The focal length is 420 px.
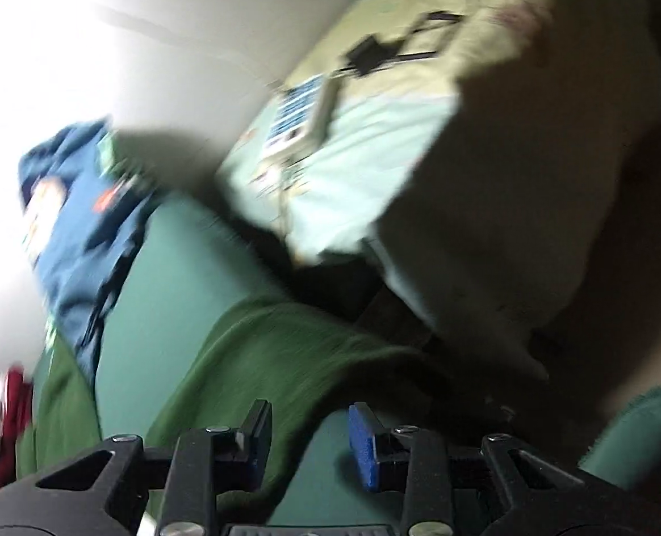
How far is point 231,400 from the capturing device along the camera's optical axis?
206 millimetres

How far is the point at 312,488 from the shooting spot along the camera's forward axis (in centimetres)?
14.9

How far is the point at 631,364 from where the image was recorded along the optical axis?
2.125 ft

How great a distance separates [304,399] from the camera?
160 millimetres

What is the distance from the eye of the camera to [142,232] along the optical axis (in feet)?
1.594

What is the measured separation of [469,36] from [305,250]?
0.348m

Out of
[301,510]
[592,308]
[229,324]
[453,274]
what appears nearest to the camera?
[301,510]

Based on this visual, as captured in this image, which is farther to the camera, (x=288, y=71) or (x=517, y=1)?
(x=288, y=71)

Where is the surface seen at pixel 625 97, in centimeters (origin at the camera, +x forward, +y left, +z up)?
(60.4, -55.3, 33.5)

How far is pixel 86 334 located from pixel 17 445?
0.273 m

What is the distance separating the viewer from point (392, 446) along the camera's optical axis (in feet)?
0.322

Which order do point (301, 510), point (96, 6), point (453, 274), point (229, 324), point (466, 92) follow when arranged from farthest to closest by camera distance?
1. point (96, 6)
2. point (453, 274)
3. point (466, 92)
4. point (229, 324)
5. point (301, 510)

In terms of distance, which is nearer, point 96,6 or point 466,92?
point 466,92

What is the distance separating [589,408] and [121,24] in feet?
3.688

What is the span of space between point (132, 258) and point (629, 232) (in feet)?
3.146

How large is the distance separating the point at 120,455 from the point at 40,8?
2.690 ft

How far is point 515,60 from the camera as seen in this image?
17.67 inches

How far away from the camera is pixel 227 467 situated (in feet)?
0.288

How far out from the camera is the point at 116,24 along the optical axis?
1.984ft

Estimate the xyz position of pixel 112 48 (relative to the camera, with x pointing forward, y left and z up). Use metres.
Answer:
(0.617, 0.384, 0.410)

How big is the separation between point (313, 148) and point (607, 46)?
0.545m

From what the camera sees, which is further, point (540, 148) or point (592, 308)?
point (592, 308)

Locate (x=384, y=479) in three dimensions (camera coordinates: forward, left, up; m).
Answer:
(0.093, -0.014, -0.051)
